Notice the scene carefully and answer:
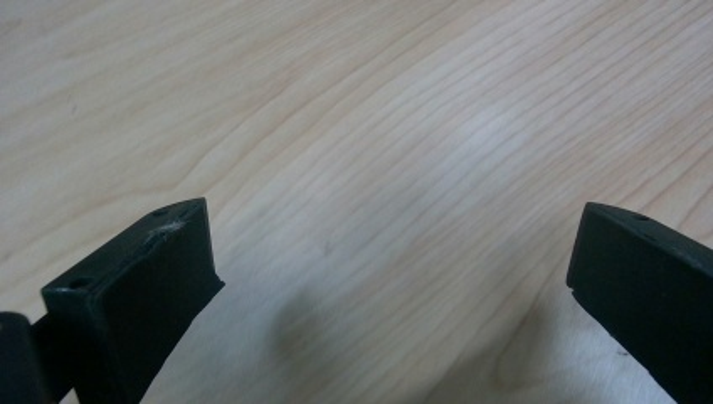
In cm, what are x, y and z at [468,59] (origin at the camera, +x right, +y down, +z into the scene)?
(4.6, -5.9, 14.9)

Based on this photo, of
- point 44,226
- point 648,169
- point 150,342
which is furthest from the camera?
point 44,226

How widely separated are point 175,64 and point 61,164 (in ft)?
0.216

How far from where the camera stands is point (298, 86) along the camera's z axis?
156 millimetres

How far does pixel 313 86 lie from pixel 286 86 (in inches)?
0.47

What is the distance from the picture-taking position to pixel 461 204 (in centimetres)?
12.3

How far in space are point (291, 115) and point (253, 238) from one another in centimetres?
5.4

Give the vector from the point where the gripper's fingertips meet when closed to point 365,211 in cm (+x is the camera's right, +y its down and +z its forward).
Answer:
(-0.6, -0.4, 1.3)

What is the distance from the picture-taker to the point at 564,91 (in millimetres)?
136

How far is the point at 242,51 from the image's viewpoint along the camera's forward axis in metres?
0.170

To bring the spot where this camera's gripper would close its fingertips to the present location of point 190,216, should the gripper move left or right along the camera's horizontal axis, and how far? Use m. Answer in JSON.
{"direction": "left", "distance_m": 0.045}

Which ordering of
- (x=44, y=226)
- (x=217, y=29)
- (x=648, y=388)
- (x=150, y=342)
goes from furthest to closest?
(x=217, y=29), (x=44, y=226), (x=648, y=388), (x=150, y=342)

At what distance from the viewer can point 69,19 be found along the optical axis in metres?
0.201

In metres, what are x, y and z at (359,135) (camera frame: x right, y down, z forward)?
(0.001, -0.026, 0.140)

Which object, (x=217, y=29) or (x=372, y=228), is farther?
(x=217, y=29)

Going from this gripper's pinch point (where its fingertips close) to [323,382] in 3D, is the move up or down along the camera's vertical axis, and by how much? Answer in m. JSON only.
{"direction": "down", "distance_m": 0.045}

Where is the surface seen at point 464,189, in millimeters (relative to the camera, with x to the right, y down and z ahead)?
(37, -4, 125)

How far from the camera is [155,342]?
0.217 feet

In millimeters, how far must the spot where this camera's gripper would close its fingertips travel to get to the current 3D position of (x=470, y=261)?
28

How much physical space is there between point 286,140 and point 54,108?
0.119 m

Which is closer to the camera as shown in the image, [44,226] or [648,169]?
[648,169]

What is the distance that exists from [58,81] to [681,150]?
266 millimetres

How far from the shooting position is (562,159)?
0.409ft

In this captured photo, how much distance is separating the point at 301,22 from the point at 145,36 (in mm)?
83

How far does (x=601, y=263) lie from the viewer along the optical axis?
0.078m

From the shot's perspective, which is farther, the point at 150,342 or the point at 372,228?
the point at 372,228

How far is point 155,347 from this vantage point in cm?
6.6
